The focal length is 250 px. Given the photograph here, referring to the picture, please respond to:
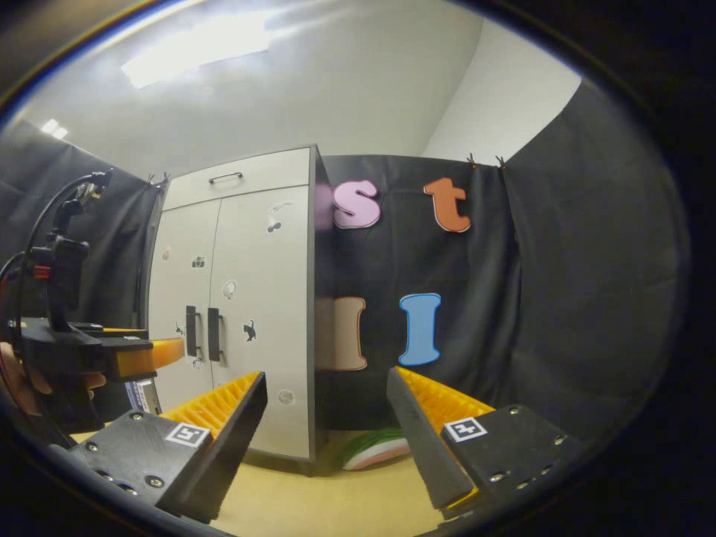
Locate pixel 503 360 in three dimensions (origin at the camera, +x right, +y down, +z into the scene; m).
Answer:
(0.630, 0.425, 0.808)

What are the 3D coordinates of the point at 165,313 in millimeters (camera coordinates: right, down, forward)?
(-539, 145, 505)

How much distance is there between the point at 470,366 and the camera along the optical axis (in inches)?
31.98

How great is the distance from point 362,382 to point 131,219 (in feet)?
4.566

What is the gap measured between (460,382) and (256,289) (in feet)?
2.813

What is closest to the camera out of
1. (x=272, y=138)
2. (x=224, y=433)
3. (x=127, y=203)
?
(x=224, y=433)

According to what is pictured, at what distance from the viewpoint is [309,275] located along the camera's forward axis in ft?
1.681

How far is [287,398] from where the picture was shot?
0.453 metres

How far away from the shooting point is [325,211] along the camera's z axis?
700 mm

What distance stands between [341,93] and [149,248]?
1.990 m

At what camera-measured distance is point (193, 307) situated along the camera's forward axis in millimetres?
485

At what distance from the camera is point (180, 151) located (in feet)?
5.668

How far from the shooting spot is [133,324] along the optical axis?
2.529 feet

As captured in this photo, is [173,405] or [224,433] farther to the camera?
[173,405]

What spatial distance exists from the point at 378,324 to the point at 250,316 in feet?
1.596

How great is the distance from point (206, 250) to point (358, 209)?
0.597 metres

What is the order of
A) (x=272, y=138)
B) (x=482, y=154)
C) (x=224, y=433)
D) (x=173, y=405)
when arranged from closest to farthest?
(x=224, y=433)
(x=173, y=405)
(x=482, y=154)
(x=272, y=138)

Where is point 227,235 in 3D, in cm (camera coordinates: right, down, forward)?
(-33.3, -10.1, 54.5)

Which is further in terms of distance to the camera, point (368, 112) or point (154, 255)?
point (368, 112)

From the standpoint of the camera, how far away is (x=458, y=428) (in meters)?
0.068

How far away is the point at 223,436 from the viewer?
0.206ft

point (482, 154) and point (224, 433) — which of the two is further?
point (482, 154)

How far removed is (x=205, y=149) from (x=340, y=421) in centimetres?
284.9
